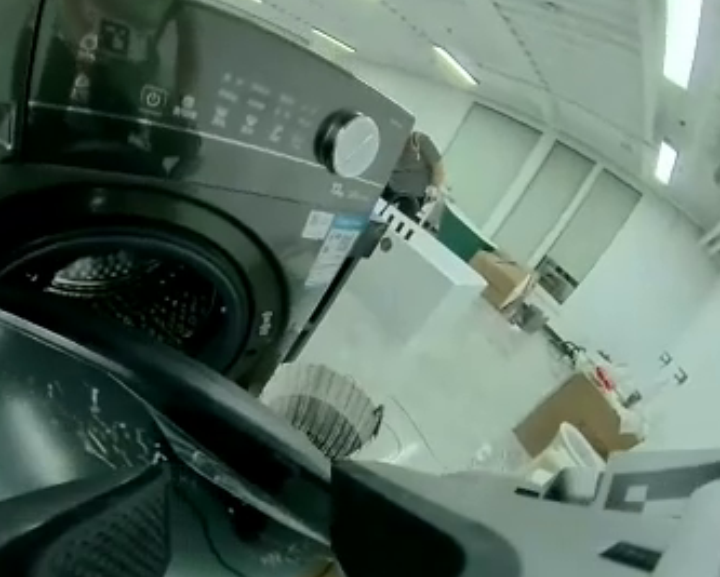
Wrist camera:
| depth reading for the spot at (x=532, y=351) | 14.5 feet. |
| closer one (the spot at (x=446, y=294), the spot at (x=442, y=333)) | The spot at (x=446, y=294). |
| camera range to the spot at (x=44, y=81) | 0.4 feet. |
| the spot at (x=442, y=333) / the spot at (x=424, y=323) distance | 1.8 feet. |
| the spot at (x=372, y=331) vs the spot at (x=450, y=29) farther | The spot at (x=450, y=29). |
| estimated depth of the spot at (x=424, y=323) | 8.2 feet. |
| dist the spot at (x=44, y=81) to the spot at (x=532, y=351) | 16.6 feet. |
